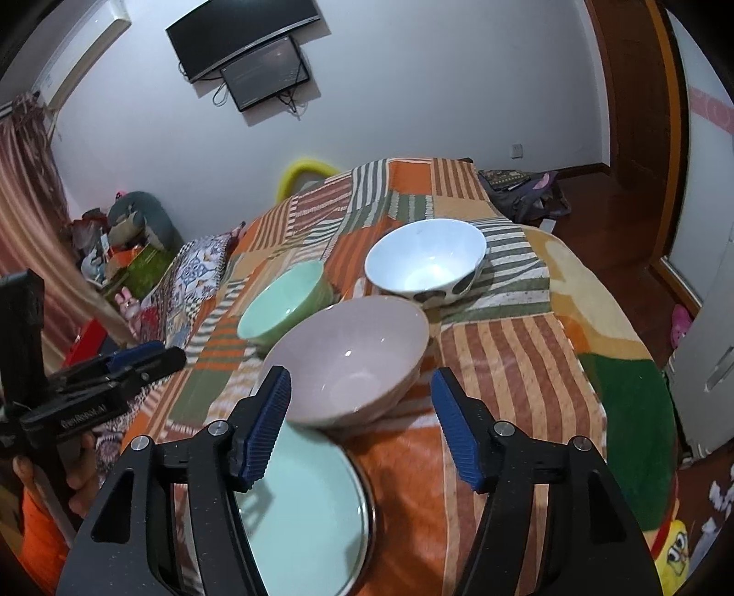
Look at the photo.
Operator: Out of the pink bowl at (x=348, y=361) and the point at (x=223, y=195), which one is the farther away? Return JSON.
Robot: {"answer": "point at (x=223, y=195)"}
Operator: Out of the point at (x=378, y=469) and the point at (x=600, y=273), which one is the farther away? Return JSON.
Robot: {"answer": "point at (x=600, y=273)"}
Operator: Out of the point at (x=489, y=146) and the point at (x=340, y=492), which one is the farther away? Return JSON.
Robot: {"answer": "point at (x=489, y=146)"}
